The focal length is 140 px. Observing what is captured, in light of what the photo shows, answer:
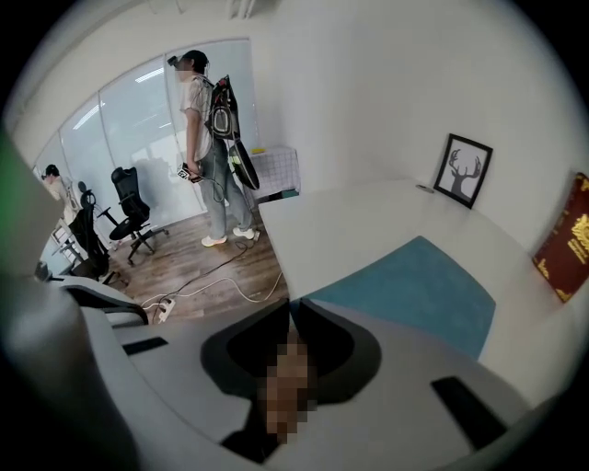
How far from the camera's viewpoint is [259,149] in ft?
4.545

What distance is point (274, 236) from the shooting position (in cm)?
18.9

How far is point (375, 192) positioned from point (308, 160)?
1.057 meters

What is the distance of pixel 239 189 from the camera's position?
1.114m

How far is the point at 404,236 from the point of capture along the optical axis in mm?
177

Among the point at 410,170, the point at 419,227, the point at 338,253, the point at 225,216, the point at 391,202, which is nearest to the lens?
the point at 338,253

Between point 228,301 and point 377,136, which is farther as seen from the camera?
point 228,301

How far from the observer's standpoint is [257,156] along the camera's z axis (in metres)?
1.271

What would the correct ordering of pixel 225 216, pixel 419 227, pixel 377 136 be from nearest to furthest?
1. pixel 419 227
2. pixel 377 136
3. pixel 225 216

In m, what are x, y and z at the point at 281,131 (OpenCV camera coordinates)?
(-0.187, -1.323, 1.538)

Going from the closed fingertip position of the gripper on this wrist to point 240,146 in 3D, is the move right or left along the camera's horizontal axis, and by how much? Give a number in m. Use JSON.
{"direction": "left", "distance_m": 0.357}

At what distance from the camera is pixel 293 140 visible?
52.68 inches

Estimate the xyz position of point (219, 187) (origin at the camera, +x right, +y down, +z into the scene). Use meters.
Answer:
(-0.569, -0.350, 0.932)

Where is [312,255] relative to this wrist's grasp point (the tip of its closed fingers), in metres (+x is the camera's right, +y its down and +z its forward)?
(0.027, -0.028, 0.055)

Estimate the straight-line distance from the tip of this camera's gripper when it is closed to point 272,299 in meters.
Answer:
0.839

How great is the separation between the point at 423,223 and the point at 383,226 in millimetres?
108

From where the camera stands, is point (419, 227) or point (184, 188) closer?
point (419, 227)

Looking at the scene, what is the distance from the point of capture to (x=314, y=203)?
0.262m

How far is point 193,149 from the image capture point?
25.31 inches

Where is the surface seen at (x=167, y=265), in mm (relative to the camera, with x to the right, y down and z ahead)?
(-1336, 330, 1129)

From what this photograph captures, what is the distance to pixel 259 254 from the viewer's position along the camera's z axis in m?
1.164

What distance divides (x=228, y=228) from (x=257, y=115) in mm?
1562

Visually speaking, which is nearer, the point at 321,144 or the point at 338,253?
the point at 338,253

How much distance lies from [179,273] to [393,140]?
1776mm

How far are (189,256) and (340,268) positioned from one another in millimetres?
1577

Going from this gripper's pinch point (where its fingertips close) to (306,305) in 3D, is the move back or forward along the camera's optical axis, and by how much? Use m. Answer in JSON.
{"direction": "back", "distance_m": 0.020}

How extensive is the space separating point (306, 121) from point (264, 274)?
1.292 m
